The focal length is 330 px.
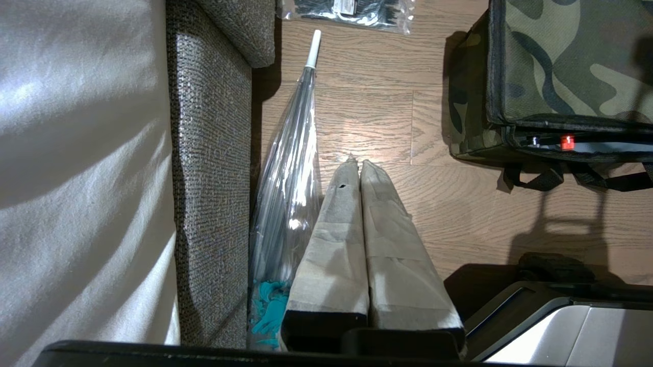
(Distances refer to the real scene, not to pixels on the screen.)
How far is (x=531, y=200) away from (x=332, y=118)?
38.3cm

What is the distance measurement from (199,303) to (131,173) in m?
0.15

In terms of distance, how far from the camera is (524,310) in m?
0.35

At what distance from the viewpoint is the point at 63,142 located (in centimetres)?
15.4

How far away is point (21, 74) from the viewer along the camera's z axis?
5.28 inches

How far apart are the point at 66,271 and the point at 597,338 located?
1.463 feet

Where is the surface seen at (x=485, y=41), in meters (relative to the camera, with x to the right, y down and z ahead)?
(0.213, -0.197, 0.432)

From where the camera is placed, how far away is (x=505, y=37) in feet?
1.30

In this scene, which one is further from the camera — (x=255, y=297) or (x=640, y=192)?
(x=640, y=192)

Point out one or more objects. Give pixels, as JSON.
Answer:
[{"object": "clear folded umbrella", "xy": [293, 168]}]

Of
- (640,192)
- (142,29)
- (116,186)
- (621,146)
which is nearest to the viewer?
(116,186)

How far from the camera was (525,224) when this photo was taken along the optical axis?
0.58 m

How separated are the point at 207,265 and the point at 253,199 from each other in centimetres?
25.7

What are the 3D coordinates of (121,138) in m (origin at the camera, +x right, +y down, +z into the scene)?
(-0.122, -0.030, 0.196)

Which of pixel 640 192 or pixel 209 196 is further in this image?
pixel 640 192

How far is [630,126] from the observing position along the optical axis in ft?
1.33

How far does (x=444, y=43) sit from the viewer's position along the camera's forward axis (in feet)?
1.91

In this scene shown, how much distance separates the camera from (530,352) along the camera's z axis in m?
0.33
